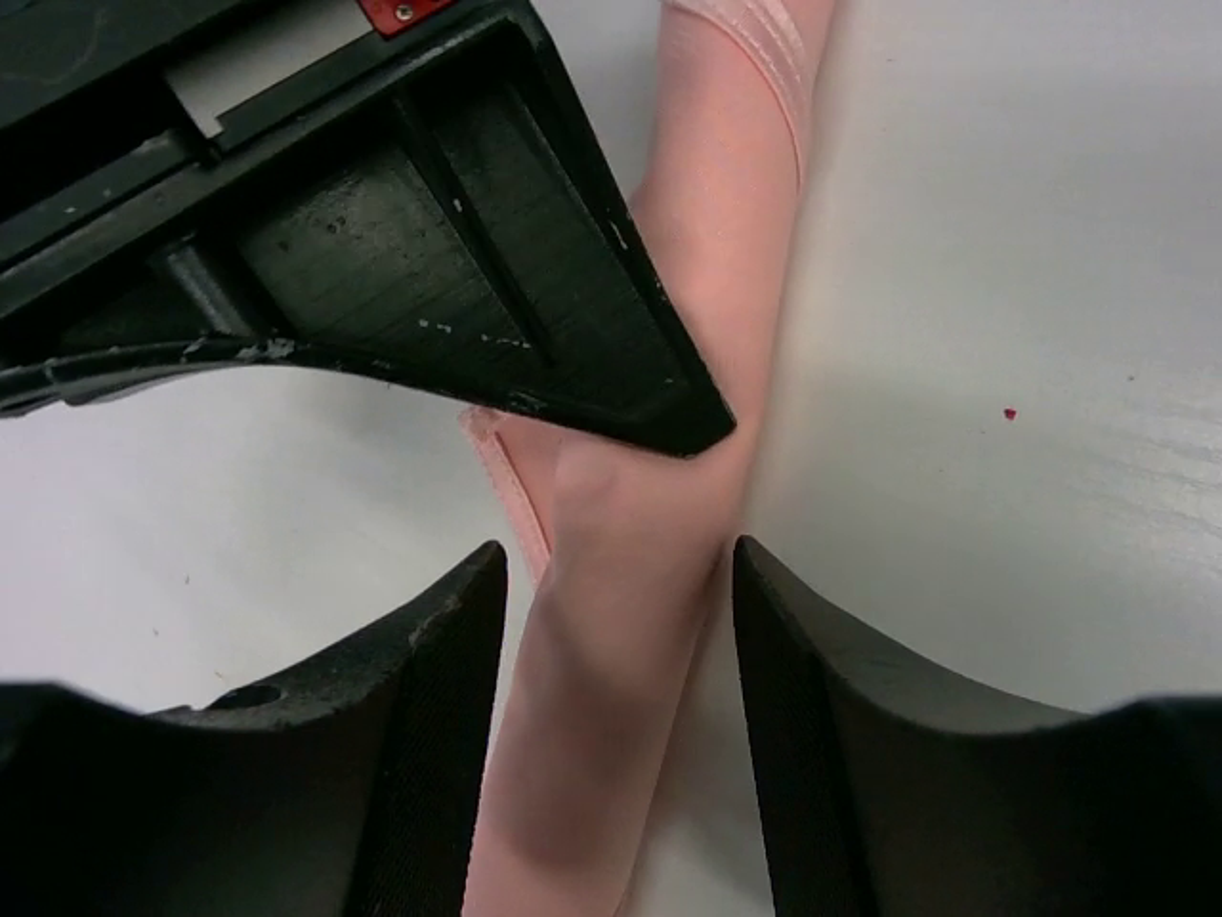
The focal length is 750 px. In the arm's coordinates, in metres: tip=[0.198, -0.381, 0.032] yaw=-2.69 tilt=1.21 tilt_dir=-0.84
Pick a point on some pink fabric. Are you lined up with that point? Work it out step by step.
Pink fabric: pixel (625, 530)
Where the gripper would land, going straight down: (613, 555)
Gap right in the image ≈ 0.005 m
Gap up in the image ≈ 0.004 m
Image right, in the arm's axes = (cos(yaw), sin(yaw)) = (cos(-2.69), sin(-2.69)) = (-0.900, -0.436)
Image up, in the arm's axes = (-sin(yaw), cos(yaw)) = (0.436, -0.900)
Move = gap right * image right + gap up * image up = 0.005 * (-0.900, -0.436) + 0.004 * (0.436, -0.900) = (-0.003, -0.006) m
Target = tip + move = (0.198, -0.381) + (-0.003, -0.006) = (0.195, -0.387) m
Distance to move = sqrt((-0.003)^2 + (-0.006)^2) = 0.007 m
Lined up (within 0.02 m)? 0.007 < 0.02, so yes
